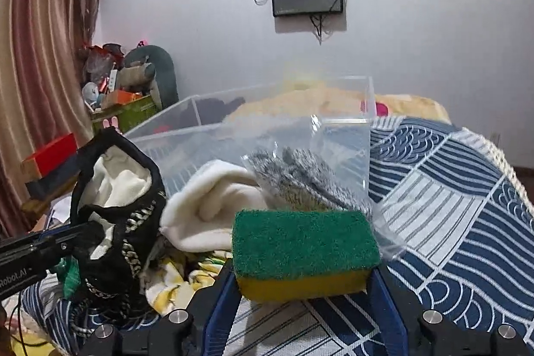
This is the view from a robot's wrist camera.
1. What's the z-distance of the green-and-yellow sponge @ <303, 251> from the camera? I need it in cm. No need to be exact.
Looks like 10 centimetres.
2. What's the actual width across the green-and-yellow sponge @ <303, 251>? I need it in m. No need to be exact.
0.04 metres or so.
